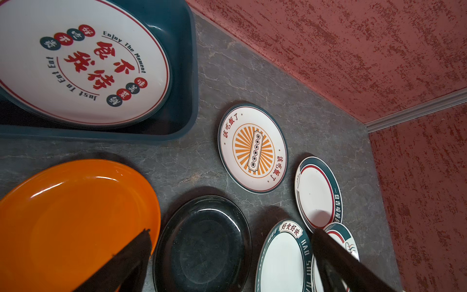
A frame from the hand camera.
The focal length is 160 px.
Does the matching teal-rimmed plate seen at [252, 144] lie to the left of the claw here? (Y/N) N
Left or right: which way does the orange plate seen at [75, 213] travel to reach the black plate seen at [203, 250] in this shot? right
Starting at the orange plate seen at [75, 213] in the picture, would you move down or up to reach the matching teal-rimmed plate seen at [252, 144]? up
Assuming the matching teal-rimmed plate seen at [252, 144] stays put, should the black plate seen at [203, 250] be carried down or up in the picture to reach it? up
